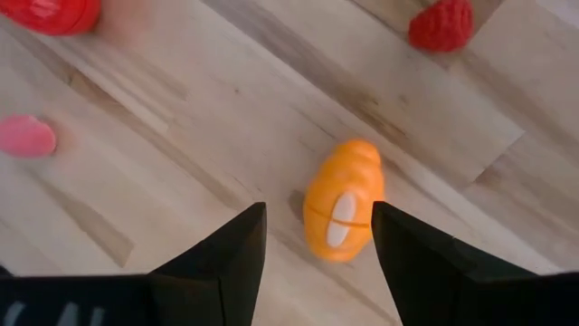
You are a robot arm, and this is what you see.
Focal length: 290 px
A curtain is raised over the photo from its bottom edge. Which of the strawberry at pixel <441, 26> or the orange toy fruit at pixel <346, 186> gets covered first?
The orange toy fruit.
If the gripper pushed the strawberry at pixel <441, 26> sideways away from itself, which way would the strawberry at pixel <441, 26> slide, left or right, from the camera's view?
Right.
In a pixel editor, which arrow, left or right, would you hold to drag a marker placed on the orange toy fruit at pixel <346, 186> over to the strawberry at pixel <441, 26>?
Right.
